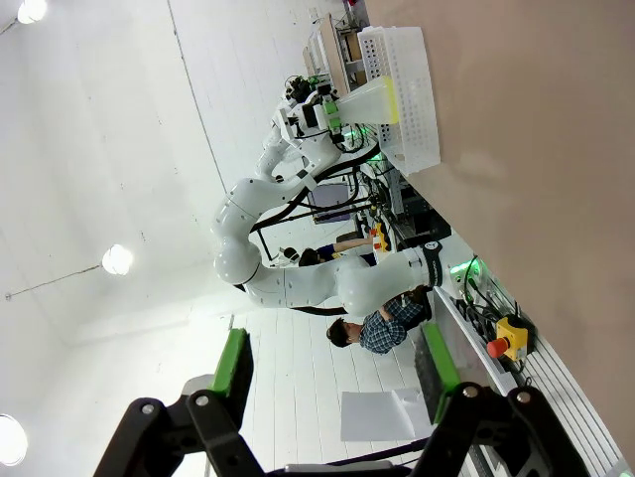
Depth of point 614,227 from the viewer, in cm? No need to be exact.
24

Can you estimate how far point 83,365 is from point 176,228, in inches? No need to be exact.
84

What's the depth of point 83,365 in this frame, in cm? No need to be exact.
332

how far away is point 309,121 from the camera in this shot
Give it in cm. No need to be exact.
78

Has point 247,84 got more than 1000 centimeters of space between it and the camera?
No

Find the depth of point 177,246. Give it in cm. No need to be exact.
468

